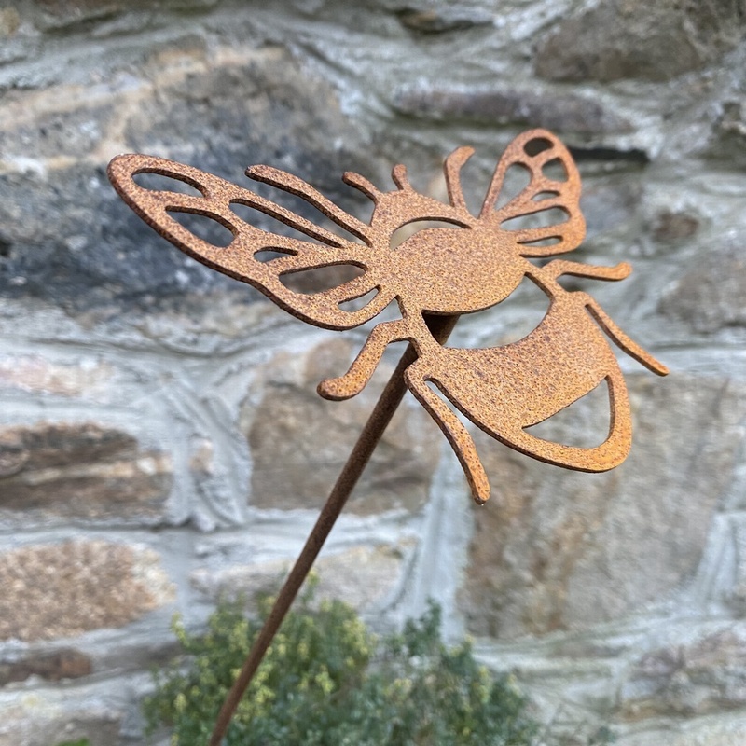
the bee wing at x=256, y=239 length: 6.9 cm
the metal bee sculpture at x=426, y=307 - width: 14.2 cm
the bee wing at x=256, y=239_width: 2.6 cm
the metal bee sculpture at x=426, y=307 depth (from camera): 21.2 cm
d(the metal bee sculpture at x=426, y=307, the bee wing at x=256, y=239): 4.3 cm
